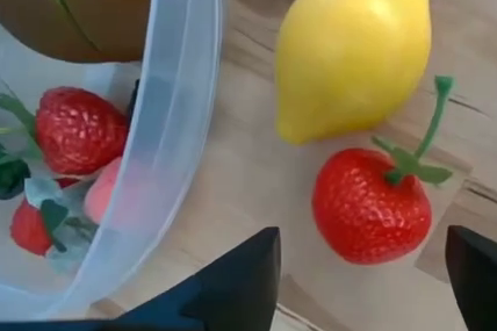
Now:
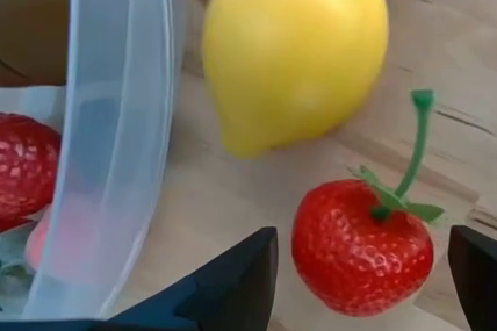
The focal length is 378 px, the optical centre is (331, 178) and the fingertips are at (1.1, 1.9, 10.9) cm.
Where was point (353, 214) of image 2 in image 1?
[370, 175]
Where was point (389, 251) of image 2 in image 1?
[396, 208]
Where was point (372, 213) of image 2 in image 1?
[385, 176]
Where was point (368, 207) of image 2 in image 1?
[383, 171]
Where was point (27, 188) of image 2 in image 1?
[90, 149]
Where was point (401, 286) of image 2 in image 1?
[401, 238]
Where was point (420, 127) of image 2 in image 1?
[438, 105]
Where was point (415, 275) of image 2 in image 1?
[414, 232]
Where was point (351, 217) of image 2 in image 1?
[368, 177]
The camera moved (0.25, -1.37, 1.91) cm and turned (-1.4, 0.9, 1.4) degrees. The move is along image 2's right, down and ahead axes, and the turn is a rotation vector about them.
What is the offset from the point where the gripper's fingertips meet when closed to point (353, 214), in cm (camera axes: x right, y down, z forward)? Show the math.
Match in image 1: (370, 175)
Lens distortion: small
Corrected for the turn = (370, 175) rotated by (1.4, -0.9, -1.4) degrees = (364, 165)
Shift in y = 165 - 214 = -49 px
Pixels from centre = 165 - 178 = -13 px
Depth = (focal length × move down - pixels from centre × move ahead) / shift = (378 × (-1.37) - (-13) × 1.91) / (-49) = (-517.86 - (-24.83)) / (-49) = -493.03 / (-49) = 10.1 cm
Right of the camera = (x - centre x) × depth / focal length = (353 - 331) × 10.1 / 378 = 0.6 cm
Down from the camera = (y - centre y) × depth / focal length = (214 - 178) × 10.1 / 378 = 1.0 cm
Offset = (right, down, depth) - fingertips = (0.6, 1.0, 10.1) - (1.1, 1.9, 10.9) = (-0.5, -0.9, -0.8) cm
Would closing now pinch that exact spot? maybe
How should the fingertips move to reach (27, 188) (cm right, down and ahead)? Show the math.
Match in image 1: (90, 149)
Lens distortion: small
Corrected for the turn = (90, 149) rotated by (1.4, -0.9, -1.4) degrees = (80, 145)
Shift in x = 80 - 27 = 53 px
Pixels from centre = 80 - 331 = -251 px
Depth = (focal length × move right - pixels from centre × move ahead) / shift = (378 × 0.25 - (-251) × 1.91) / 53 = (94.5 - (-479.41)) / 53 = 573.91 / 53 = 10.8 cm
Right of the camera = (x - centre x) × depth / focal length = (27 - 331) × 10.8 / 378 = -8.7 cm
Down from the camera = (y - centre y) × depth / focal length = (188 - 178) × 10.8 / 378 = 0.3 cm
Offset = (right, down, depth) - fingertips = (-8.7, 0.3, 10.8) - (1.1, 1.9, 10.9) = (-9.8, -1.6, -0.1) cm
Would closing now pinch that exact spot? no
